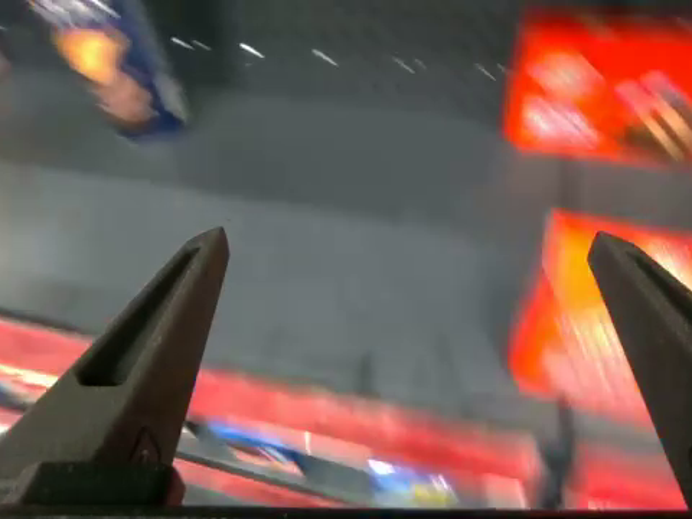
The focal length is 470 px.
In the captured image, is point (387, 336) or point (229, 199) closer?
point (387, 336)

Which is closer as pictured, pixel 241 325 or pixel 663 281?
pixel 663 281

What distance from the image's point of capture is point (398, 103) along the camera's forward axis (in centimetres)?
45.4

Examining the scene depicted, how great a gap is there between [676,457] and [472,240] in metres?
0.27

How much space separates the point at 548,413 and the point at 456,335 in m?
0.07

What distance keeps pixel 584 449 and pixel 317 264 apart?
20.7 cm

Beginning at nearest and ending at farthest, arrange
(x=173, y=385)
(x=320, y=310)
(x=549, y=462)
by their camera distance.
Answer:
(x=173, y=385), (x=549, y=462), (x=320, y=310)

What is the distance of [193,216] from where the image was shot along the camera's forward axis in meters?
0.39

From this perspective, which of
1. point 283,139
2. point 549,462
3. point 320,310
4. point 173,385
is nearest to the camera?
point 173,385

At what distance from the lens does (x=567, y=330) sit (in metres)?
0.23

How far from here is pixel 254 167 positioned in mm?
421

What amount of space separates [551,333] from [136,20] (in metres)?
0.39

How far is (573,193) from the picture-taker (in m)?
0.36

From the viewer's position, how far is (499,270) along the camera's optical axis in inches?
12.78

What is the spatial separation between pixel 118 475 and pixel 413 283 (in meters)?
0.28

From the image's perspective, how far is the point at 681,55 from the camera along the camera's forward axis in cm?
32.6

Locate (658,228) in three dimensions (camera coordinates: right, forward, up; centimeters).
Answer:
(23.2, 33.2, 2.3)

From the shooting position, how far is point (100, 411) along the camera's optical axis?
7.2cm

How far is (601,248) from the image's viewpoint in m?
0.11

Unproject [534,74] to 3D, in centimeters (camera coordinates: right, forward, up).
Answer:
(15.1, 36.7, 14.9)

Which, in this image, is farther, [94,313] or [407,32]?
[407,32]

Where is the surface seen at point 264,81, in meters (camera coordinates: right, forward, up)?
(-0.083, 0.491, 0.184)

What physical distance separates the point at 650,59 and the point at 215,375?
38.3 cm
